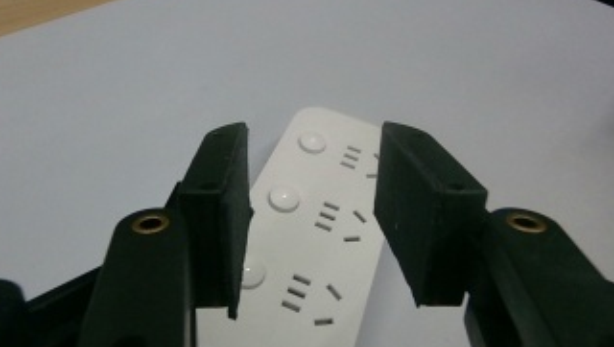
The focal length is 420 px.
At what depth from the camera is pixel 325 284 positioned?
173mm

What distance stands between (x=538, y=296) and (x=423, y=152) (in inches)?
1.58

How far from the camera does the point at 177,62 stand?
30.4cm

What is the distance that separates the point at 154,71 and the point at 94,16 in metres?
0.09

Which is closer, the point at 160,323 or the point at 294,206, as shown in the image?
the point at 160,323

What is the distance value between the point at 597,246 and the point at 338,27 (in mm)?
253

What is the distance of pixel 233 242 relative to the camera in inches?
3.31

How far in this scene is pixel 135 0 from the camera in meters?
0.35

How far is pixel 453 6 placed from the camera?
42.5 cm

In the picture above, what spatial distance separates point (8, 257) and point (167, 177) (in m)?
0.09

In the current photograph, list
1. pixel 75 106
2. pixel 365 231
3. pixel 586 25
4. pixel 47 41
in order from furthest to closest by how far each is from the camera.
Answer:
pixel 586 25 → pixel 47 41 → pixel 75 106 → pixel 365 231

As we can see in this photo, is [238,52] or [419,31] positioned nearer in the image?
[238,52]

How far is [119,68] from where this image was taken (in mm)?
289

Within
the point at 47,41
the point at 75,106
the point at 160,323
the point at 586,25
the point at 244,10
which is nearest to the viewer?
the point at 160,323

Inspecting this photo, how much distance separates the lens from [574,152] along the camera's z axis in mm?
303

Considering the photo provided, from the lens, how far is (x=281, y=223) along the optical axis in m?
0.19

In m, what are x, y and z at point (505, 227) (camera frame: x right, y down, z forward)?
(0.035, 0.010, 0.076)

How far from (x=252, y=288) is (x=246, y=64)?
19.9 cm

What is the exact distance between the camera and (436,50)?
0.37 meters

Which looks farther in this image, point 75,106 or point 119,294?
point 75,106

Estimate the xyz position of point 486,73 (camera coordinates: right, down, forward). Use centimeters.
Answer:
(14.8, -8.3, 35.2)

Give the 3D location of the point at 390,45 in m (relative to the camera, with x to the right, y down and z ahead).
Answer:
(0.071, -0.111, 0.362)

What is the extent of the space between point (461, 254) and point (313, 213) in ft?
0.38
